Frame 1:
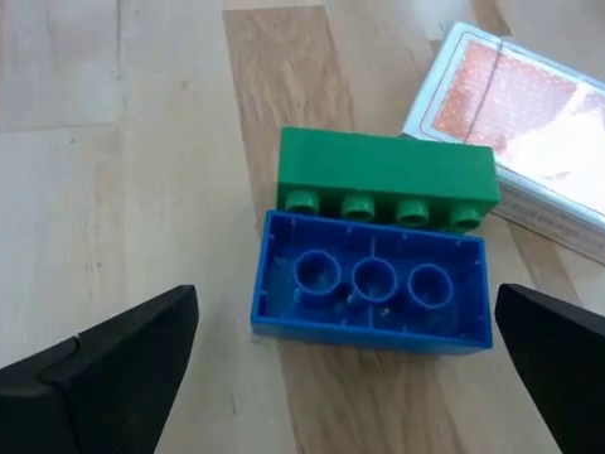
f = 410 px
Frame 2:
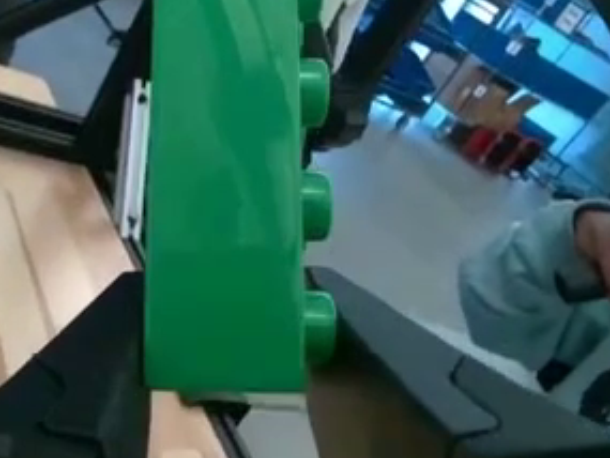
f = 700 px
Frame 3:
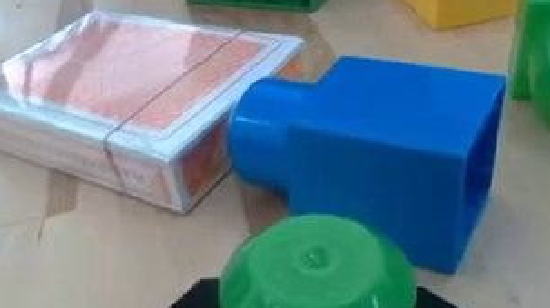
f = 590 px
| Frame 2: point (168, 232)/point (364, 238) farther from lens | point (364, 238) |
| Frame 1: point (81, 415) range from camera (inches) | 2.4 |
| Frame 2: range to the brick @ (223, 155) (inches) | 3.5 |
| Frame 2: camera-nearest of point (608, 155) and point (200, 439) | point (200, 439) |
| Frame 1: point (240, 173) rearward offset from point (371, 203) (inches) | 1.3 |
